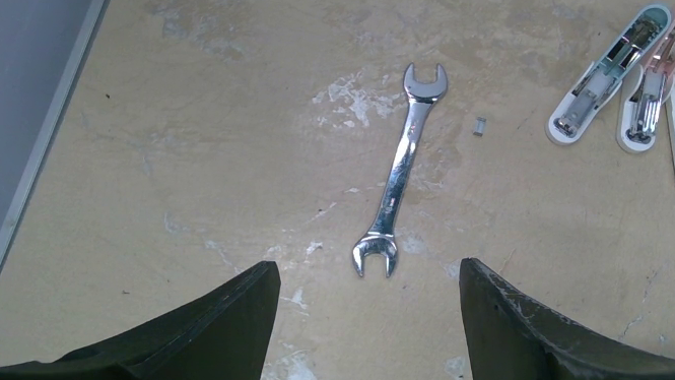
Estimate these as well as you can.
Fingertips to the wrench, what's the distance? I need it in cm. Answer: About 17.4 cm.
